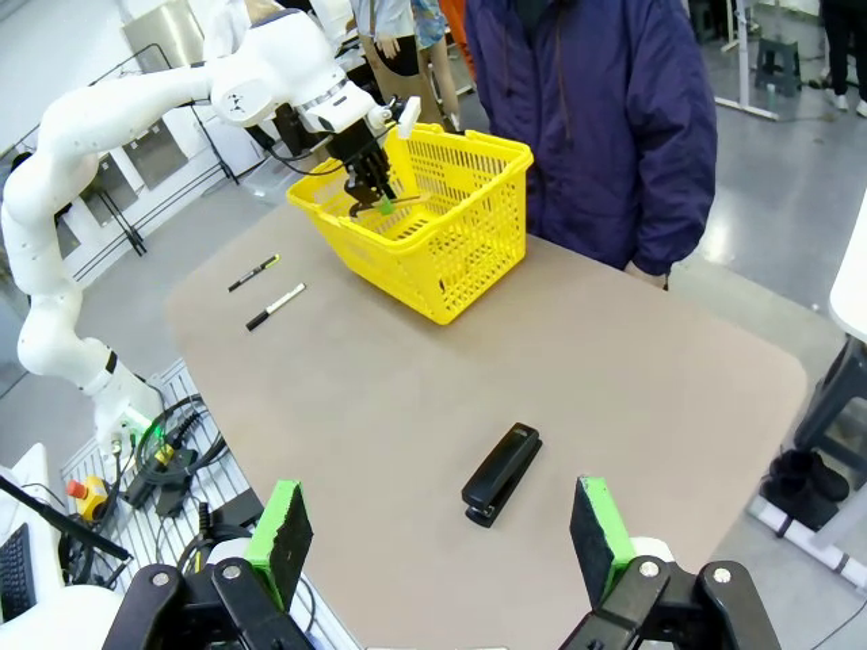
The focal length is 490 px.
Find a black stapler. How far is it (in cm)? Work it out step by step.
Position in the image: (497, 474)
Edges: (470, 519), (527, 427)
Size in pixels = √((527 - 470)² + (519 - 427)²) = 108 px
True size ≈ 12.0 cm
Depth = focal length · true size / size in pixels = 490 · 12.0 / 108 = 54.4 cm
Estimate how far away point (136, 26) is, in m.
2.921
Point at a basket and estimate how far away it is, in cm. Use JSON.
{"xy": [435, 253], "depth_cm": 60.7}
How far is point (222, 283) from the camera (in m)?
1.031
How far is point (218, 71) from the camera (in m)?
0.533
